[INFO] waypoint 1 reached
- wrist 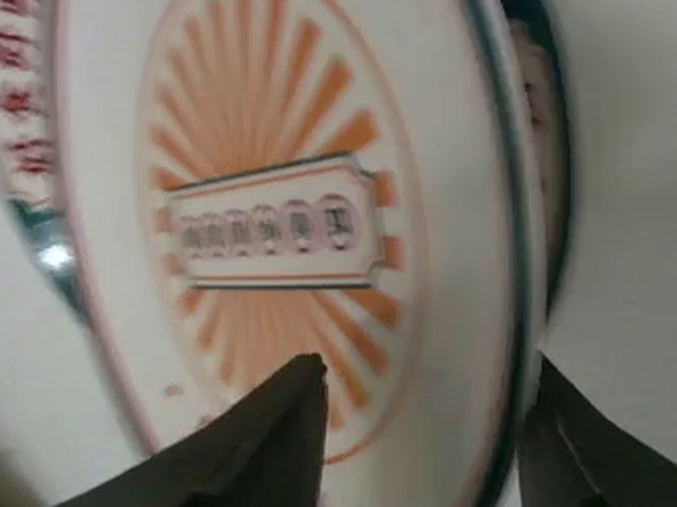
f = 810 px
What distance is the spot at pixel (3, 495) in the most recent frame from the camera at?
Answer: 15.8 inches
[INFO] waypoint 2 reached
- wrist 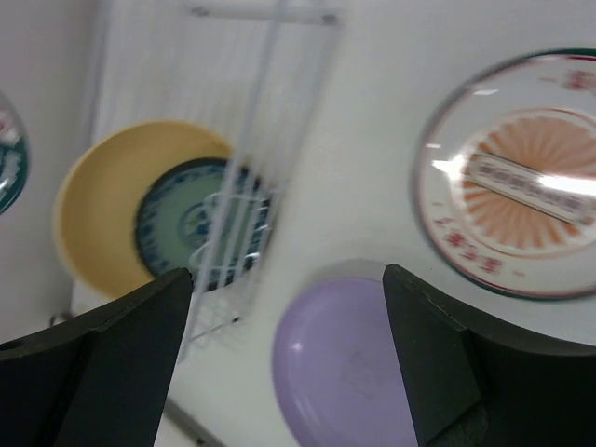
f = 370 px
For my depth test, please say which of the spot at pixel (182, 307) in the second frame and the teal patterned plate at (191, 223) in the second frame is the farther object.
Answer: The teal patterned plate at (191, 223) in the second frame
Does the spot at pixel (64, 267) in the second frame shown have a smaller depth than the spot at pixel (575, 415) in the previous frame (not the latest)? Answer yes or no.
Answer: No
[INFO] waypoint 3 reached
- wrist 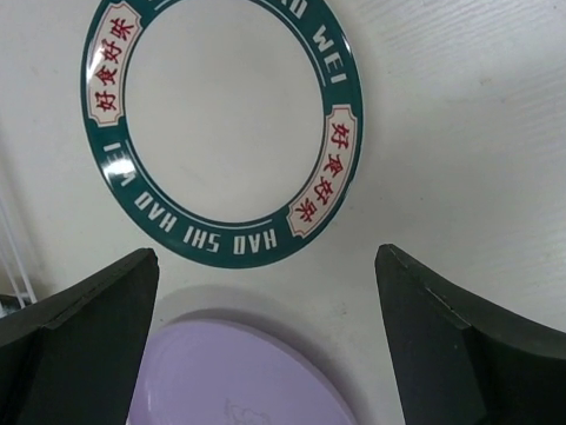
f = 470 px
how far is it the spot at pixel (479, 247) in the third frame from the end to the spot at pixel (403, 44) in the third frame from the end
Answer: 1.3 inches
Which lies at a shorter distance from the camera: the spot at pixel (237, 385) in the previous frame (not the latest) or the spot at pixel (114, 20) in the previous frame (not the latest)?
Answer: The spot at pixel (237, 385) in the previous frame (not the latest)
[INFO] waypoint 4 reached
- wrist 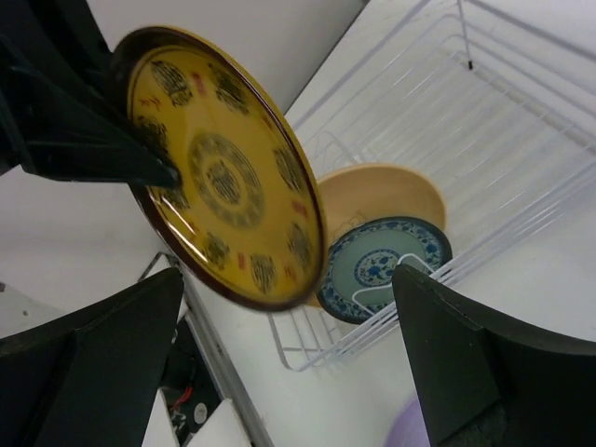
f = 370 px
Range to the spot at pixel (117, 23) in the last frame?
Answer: 23.3 inches
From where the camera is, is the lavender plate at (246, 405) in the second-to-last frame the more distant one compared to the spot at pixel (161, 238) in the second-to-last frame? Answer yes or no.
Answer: Yes
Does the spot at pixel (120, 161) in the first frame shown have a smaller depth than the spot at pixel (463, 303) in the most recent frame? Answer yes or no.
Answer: No
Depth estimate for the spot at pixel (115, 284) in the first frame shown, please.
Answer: 8.8 inches
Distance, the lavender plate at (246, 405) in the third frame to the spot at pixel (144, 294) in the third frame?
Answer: 9.5 inches
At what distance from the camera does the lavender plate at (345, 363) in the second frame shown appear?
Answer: 14.6 inches
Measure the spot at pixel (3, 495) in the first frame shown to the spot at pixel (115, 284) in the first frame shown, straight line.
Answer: 9.1 inches
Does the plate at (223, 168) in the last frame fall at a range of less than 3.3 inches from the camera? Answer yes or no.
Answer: No
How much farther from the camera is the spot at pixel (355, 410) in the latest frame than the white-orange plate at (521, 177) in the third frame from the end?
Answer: 6.3 inches
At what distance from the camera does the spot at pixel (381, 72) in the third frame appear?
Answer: 9.4 inches
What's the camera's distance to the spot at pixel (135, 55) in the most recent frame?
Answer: 6.6 inches
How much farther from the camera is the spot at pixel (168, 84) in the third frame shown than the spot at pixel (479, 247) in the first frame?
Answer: 6.0 inches
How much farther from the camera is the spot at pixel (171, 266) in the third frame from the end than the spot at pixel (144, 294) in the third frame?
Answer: 9.1 inches
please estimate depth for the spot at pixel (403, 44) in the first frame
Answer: 4.9 inches
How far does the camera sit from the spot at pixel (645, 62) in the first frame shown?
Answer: 6.2 inches
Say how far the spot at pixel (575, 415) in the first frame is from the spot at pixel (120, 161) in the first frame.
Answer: 5.5 inches
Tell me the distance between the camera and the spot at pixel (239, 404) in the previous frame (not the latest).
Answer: 13.7 inches
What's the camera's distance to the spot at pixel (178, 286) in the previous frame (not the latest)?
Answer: 13.5 inches
